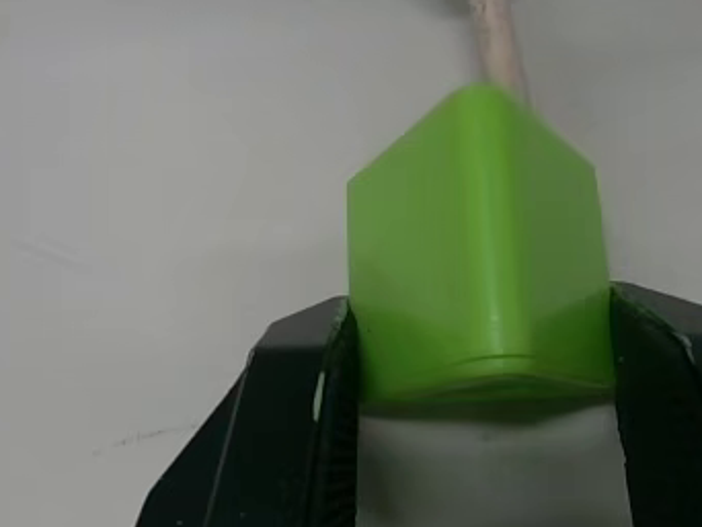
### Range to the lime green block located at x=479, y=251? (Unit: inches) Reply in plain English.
From where the picture was taken, the lime green block located at x=479, y=251 is about 3 inches away.

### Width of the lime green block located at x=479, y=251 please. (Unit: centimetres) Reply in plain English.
The estimated width of the lime green block located at x=479, y=251 is 3 centimetres.

